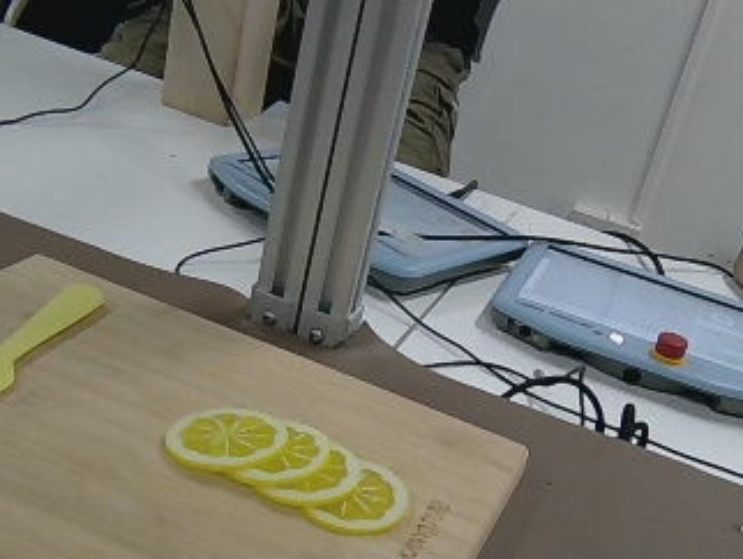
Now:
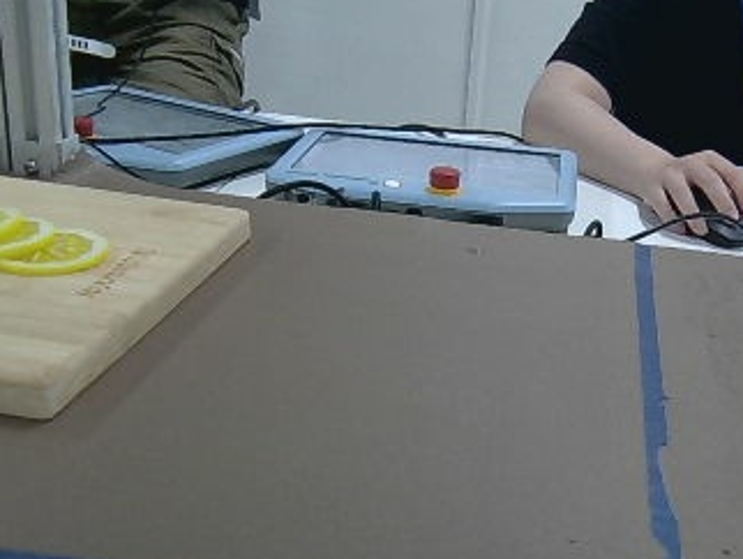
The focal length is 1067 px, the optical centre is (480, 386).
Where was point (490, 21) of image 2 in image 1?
[694, 88]
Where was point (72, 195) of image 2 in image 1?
[363, 397]
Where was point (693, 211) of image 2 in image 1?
out of view
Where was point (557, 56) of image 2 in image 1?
out of view
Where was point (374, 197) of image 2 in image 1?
[598, 350]
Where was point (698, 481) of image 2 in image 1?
out of view
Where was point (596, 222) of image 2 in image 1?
out of view
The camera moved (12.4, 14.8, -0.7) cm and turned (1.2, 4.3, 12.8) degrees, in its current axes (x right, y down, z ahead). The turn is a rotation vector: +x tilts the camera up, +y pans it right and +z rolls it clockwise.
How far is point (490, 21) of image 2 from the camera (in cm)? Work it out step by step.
Match in image 1: (694, 88)
Lens distortion: small
Without the rotation = (694, 88) rotated by (-1.2, -4.3, -12.8) degrees = (544, 84)
Parallax in y = 84 − 21 = 63 px
Pixels from centre = 84 − 386 = -302 px
Depth = (focal length × move down − pixels from centre × move ahead) ÷ parallax = (1067 × 14.8 − (-302) × (-0.7)) ÷ 63 = (15791.6 − 211.4) ÷ 63 = 15580.2 ÷ 63 = 247.3 cm
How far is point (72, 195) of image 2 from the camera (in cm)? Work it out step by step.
Match in image 1: (363, 397)
Lens distortion: small
Without the rotation = (363, 397) rotated by (-1.2, -4.3, -12.8) degrees = (290, 454)
Parallax in y = 454 − 195 = 259 px
Pixels from centre = 454 − 386 = 68 px
Depth = (focal length × move down − pixels from centre × move ahead) ÷ parallax = (1067 × 14.8 − 68 × (-0.7)) ÷ 259 = (15791.6 − (-47.6)) ÷ 259 = 15839.2 ÷ 259 = 61.2 cm
